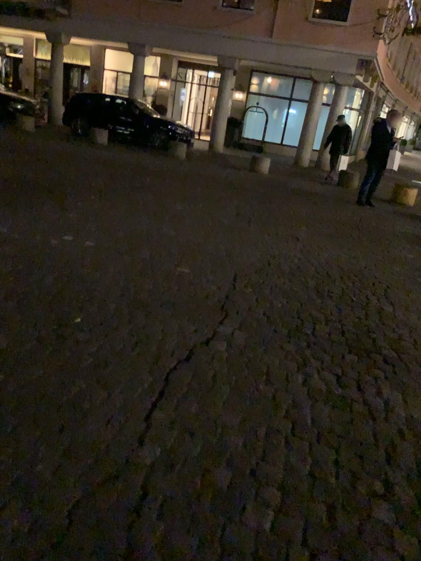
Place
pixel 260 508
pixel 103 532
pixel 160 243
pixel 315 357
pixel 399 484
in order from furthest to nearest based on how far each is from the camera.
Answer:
pixel 160 243 → pixel 315 357 → pixel 399 484 → pixel 260 508 → pixel 103 532

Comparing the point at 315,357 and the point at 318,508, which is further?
the point at 315,357

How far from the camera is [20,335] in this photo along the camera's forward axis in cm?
230

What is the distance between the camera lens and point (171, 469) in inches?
64.3

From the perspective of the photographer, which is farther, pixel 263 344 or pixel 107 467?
pixel 263 344

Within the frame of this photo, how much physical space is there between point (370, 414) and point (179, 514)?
3.67 ft

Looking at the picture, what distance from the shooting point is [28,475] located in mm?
1499

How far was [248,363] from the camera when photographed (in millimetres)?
2426

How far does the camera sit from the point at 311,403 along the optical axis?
2182 millimetres

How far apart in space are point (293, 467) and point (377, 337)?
1.56 meters

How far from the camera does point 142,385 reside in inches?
81.8

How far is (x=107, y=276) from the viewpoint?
3219 mm

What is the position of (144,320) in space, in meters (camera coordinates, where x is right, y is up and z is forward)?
(-0.38, -0.26, 2.70)

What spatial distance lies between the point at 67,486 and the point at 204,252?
112 inches

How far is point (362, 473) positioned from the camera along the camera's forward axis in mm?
1781

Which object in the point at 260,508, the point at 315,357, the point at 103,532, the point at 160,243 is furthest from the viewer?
the point at 160,243

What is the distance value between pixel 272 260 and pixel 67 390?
2.65 meters

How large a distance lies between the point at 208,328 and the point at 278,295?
0.89 m

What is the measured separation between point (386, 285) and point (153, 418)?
295 cm

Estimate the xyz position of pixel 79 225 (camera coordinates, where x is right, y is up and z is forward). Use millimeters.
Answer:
(-1196, 445, 4266)

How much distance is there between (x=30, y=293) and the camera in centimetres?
275

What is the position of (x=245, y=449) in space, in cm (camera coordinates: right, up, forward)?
(14, -67, 180)

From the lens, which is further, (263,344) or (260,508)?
(263,344)
